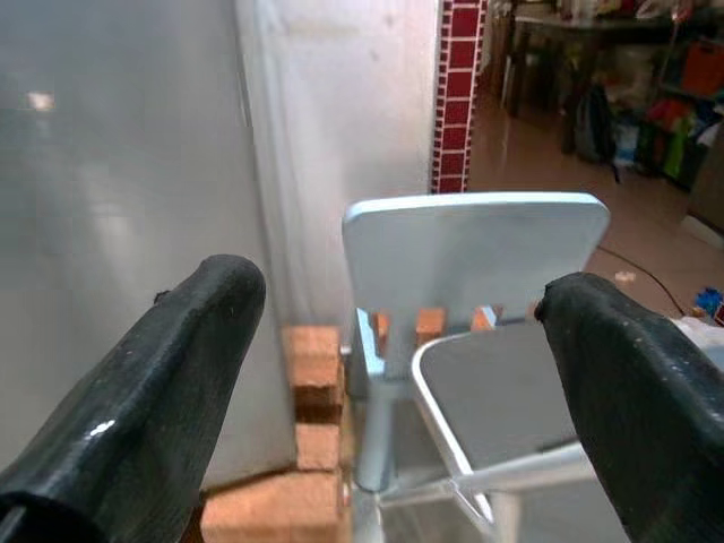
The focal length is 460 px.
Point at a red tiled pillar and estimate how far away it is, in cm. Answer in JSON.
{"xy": [454, 169], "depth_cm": 90.9}
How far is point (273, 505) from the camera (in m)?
0.717
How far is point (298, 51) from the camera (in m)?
0.800
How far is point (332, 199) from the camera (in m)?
0.946
